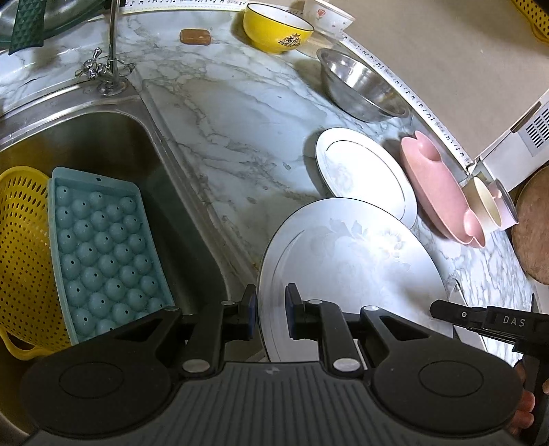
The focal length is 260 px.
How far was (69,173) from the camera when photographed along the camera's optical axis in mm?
237

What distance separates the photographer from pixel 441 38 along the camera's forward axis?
1.002 feet

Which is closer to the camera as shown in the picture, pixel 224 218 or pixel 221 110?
pixel 224 218

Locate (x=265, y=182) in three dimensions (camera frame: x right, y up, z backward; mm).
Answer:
(-6, 44, -247)

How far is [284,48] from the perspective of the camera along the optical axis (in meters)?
0.377

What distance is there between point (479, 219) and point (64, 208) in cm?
63.8

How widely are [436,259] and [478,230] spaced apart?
16.4 cm

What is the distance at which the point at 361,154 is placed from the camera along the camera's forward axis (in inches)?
13.00

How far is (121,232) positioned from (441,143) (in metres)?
0.559

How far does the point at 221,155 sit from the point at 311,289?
5.97 inches

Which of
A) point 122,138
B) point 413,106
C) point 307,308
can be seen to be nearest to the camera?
point 307,308

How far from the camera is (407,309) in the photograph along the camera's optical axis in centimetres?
20.0

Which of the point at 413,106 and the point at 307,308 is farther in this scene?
the point at 413,106

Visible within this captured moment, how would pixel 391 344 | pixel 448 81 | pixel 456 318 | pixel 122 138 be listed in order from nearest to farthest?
1. pixel 391 344
2. pixel 456 318
3. pixel 122 138
4. pixel 448 81

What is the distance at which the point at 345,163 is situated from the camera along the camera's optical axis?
30.3 cm

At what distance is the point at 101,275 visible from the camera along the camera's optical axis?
0.767 feet

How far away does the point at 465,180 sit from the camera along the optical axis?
39.6 centimetres

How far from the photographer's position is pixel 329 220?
0.666 ft

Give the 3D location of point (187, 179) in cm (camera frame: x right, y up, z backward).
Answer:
(-7.8, 4.5, -22.6)

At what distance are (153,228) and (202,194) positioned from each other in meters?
0.159

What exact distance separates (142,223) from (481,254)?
1.958 feet

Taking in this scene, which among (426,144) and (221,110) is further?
(426,144)

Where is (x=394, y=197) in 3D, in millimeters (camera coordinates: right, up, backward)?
(163, 41, -313)
